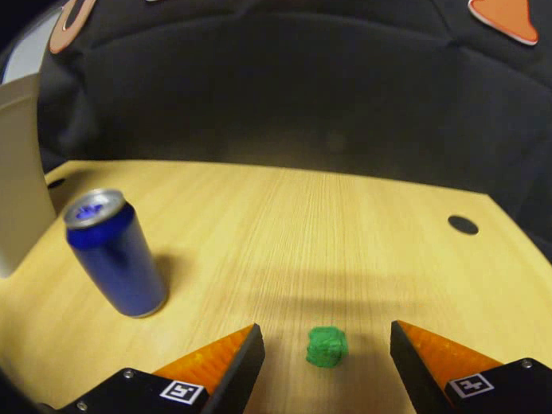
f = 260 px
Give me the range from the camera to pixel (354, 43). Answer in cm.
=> It's about 32.9 cm away.
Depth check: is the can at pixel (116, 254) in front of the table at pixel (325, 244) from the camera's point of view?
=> Yes.
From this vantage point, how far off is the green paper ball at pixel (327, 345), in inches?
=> Estimated at 5.8 in.
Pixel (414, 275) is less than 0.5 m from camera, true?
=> Yes.
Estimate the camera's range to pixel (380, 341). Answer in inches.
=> Close to 6.9 in.
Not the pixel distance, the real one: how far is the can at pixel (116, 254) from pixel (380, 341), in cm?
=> It comes to 22.7 cm.
